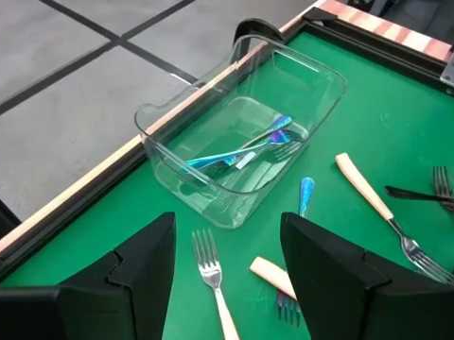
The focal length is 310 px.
**Which is horizontally closer to the image's right edge, the thin fork at pixel <204, 248> or the tan-handled fork at pixel <415, 254>?
Options: the thin fork | the tan-handled fork**
the tan-handled fork

**If you subtract the horizontal image position of the tan-handled fork at pixel <415, 254> from that of the thin fork at pixel <204, 248>, measured from the left edge, is the result positive?
Options: yes | no**
no

